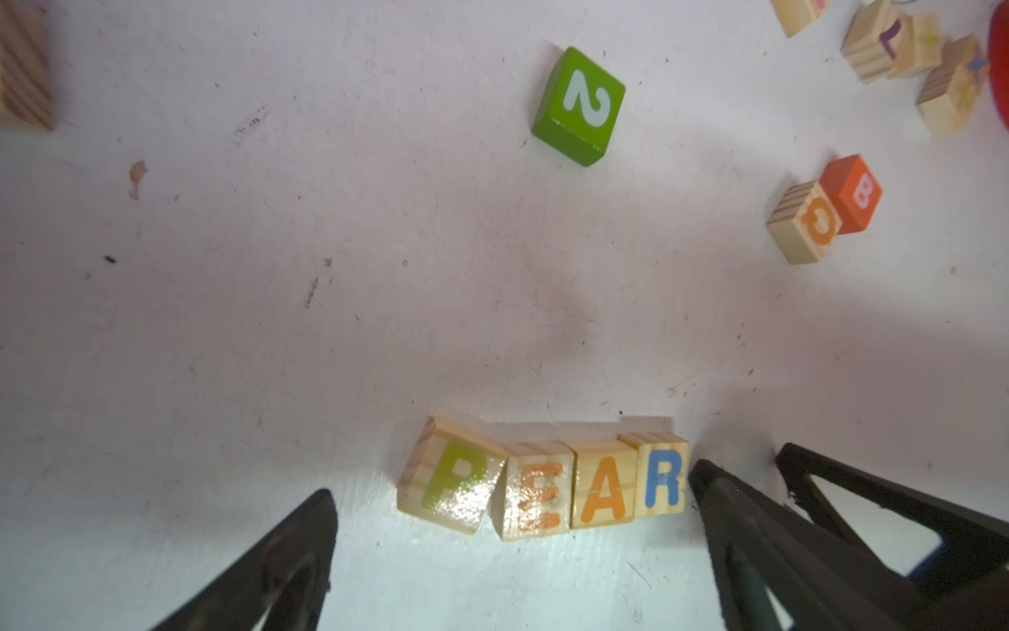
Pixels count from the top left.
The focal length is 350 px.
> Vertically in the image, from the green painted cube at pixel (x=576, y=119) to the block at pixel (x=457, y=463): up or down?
down
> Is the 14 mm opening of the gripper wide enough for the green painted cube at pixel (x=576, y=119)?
Nope.
